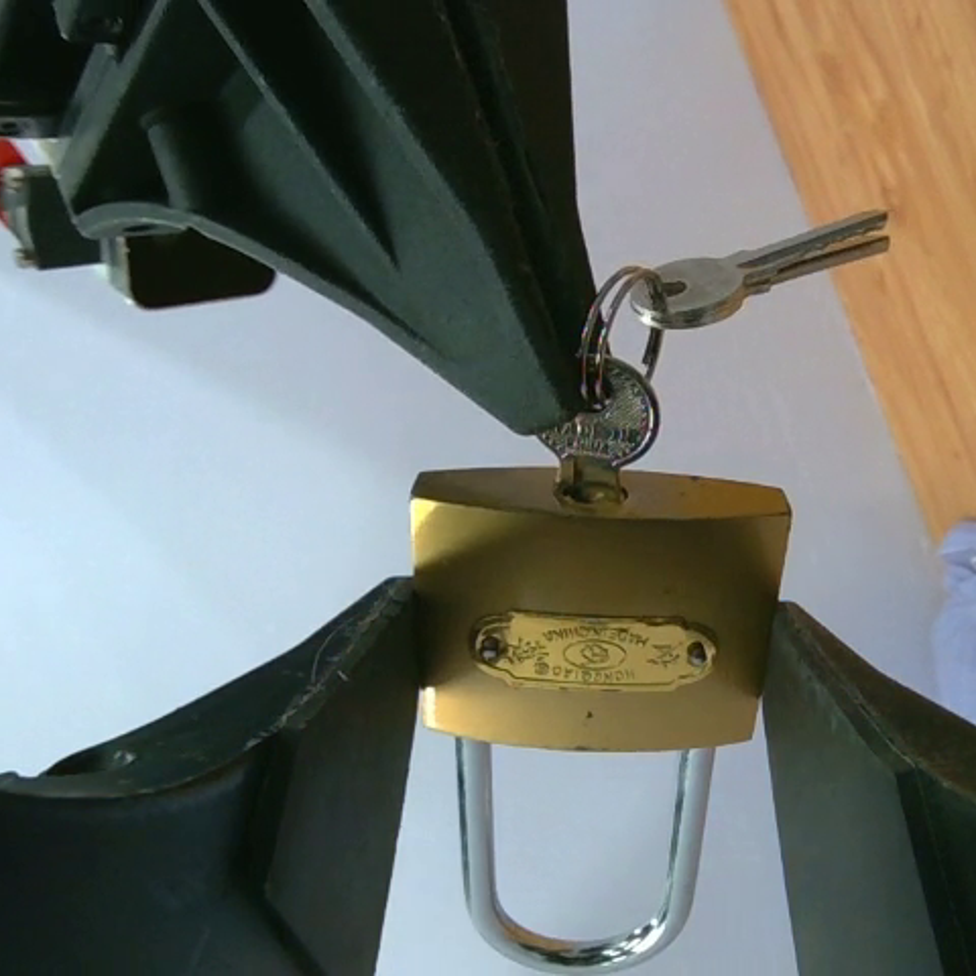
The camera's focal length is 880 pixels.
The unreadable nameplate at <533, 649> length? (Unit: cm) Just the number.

3.7

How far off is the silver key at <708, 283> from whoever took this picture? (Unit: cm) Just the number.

13.3

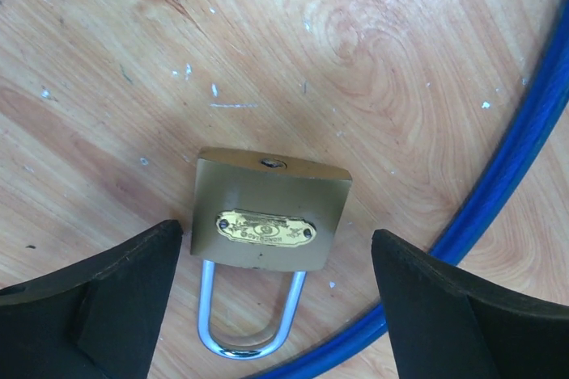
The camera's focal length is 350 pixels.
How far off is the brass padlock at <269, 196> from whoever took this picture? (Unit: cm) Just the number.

12.7

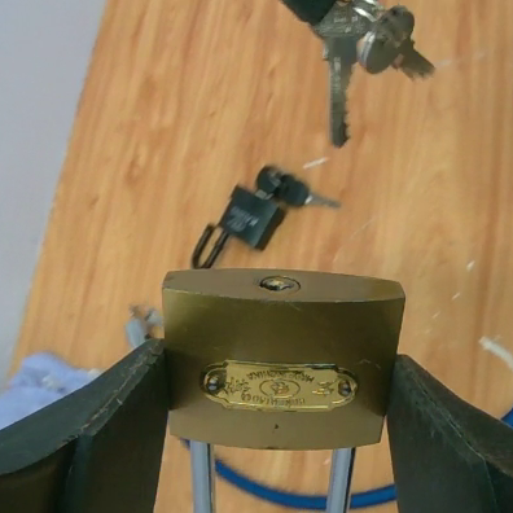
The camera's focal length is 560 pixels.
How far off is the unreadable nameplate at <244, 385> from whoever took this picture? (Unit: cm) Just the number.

13.2

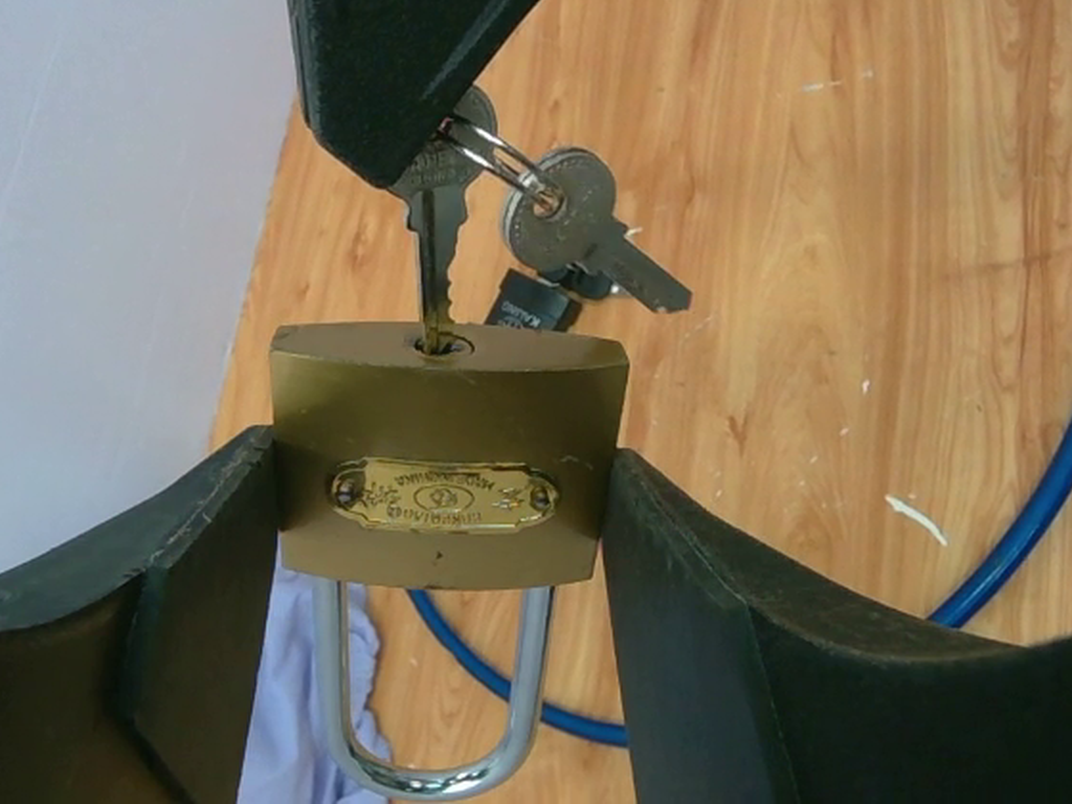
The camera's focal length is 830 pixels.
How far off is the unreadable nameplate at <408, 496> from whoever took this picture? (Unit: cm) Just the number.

13.3

